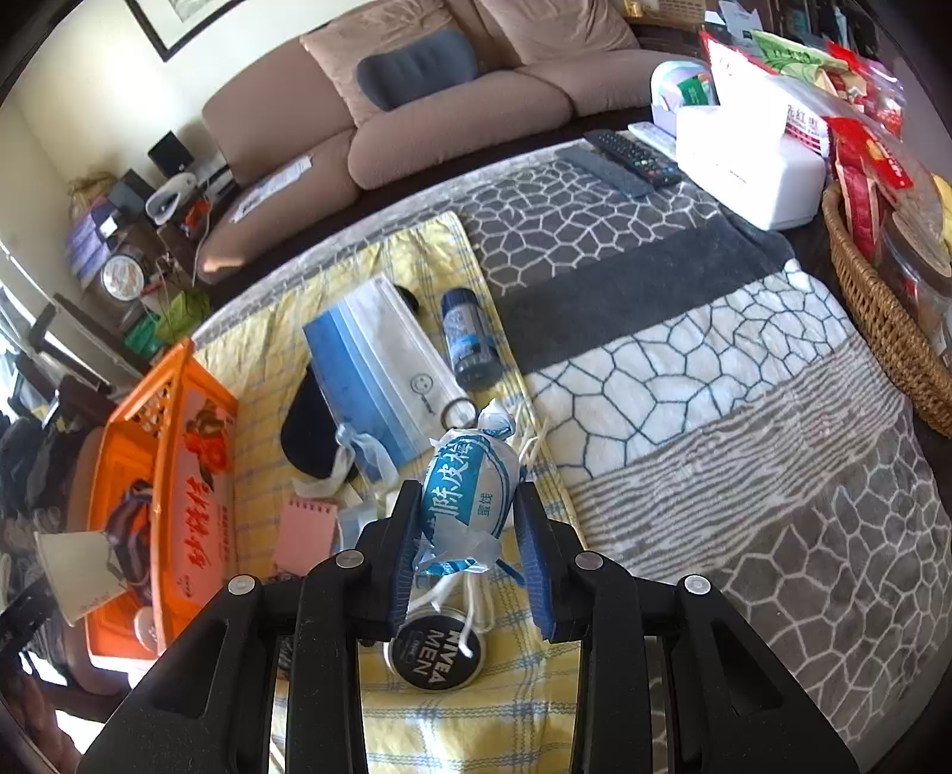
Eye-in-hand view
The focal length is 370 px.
(1) How far away from the viewer does the black pouch at <310, 428> sit?
1. 305 mm
2. 552 mm
3. 1809 mm
4. 999 mm
Solution: 1.
(2) Say which is more distant from the camera: the blue mask pack at <381, 357> or the blue-and-white wrapped packet at <467, 483>.
1. the blue mask pack
2. the blue-and-white wrapped packet
Solution: 1.
(3) distance from the black pouch at <310, 428> to the grey patterned blanket at <714, 417>?
1. 324 mm
2. 546 mm
Solution: 1.
(4) I want to know how far the dark blue bottle at <470, 339> is from the camera.
1. 140 mm
2. 268 mm
3. 513 mm
Solution: 2.
(5) Ignore everything else; how wide is the dark blue bottle at <470, 339>?
1. 156 mm
2. 73 mm
3. 34 mm
Solution: 3.
(6) What is the distance between the camera and the grey patterned blanket at <714, 417>?
1. 964 mm
2. 450 mm
3. 2065 mm
4. 210 mm
Solution: 4.
(7) Which is the closer of the two, the black Nivea tin at <435, 646> or the pink notepad at <304, 536>?
1. the pink notepad
2. the black Nivea tin
Solution: 2.
